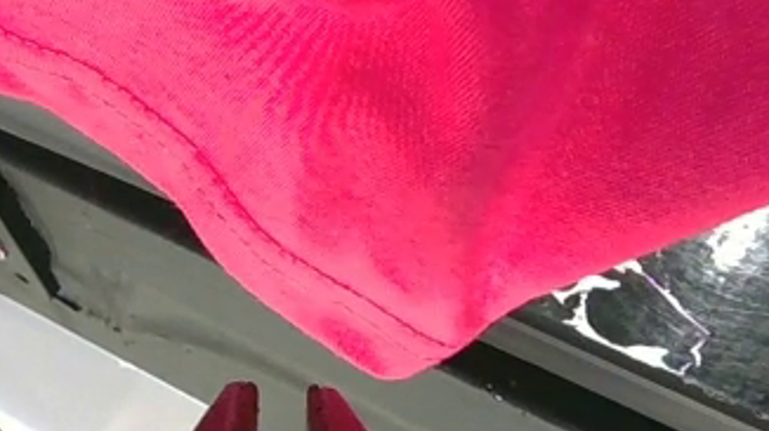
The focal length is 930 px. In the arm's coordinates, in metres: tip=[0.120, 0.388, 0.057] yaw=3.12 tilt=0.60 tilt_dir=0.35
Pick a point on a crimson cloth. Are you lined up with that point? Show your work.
Crimson cloth: at (461, 5)
Going straight down, the gripper lands at: (371, 269)
Offset right in the picture ≈ 0.005 m
Offset up in the picture ≈ 0.063 m
Picture right, in the arm's axes = (cos(yaw), sin(yaw)) = (cos(3.12), sin(3.12)) = (-1.000, 0.022)
Picture up, in the arm's axes = (-sin(yaw), cos(yaw)) = (-0.022, -1.000)
Move = offset right · picture right + offset up · picture up = 0.005 · (-1.000, 0.022) + 0.063 · (-0.022, -1.000) = (-0.006, -0.063) m
Goal = tip + move = (0.120, 0.388) + (-0.006, -0.063) = (0.114, 0.325) m
Length of the move = √((-0.006)² + (-0.063)²) = 0.063 m
Lined up (within 0.02 m)? 0.063 ≥ 0.02, so no
